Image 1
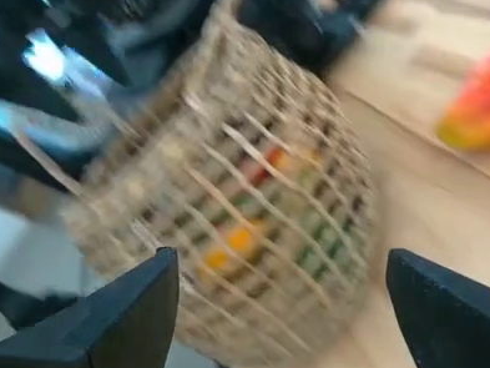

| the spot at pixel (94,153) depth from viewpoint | 55.3 cm |
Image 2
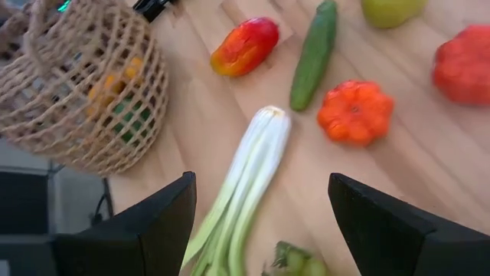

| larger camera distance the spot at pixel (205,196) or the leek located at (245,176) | the spot at pixel (205,196) |
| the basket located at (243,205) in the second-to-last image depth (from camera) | 31.8 cm |
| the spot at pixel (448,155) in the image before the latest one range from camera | 38.4 cm |
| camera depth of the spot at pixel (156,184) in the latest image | 44.9 cm |
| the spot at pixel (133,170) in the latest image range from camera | 49.2 cm |
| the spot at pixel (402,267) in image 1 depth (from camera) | 9.7 cm |
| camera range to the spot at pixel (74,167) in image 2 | 42.2 cm |
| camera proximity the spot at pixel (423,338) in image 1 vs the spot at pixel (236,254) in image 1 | the spot at pixel (423,338) in image 1 |
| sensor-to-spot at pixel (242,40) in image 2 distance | 36.4 cm |
